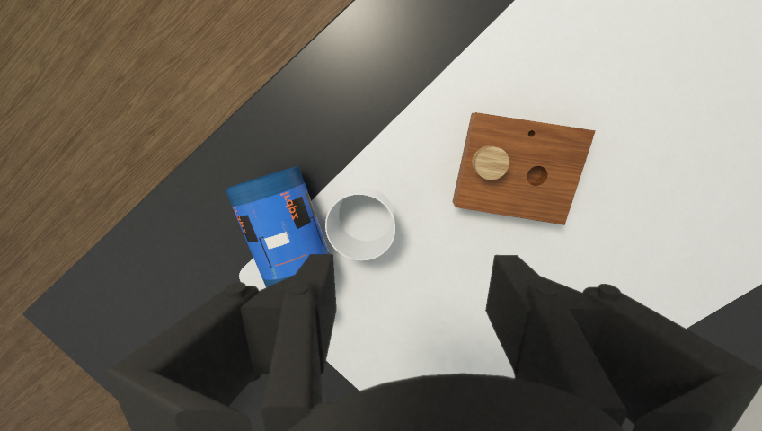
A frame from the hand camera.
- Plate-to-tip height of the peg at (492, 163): 15 mm
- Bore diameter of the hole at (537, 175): 17 mm
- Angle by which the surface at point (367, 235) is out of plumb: 89 deg
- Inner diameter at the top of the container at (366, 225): 59 mm
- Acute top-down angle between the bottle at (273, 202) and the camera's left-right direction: 74 deg
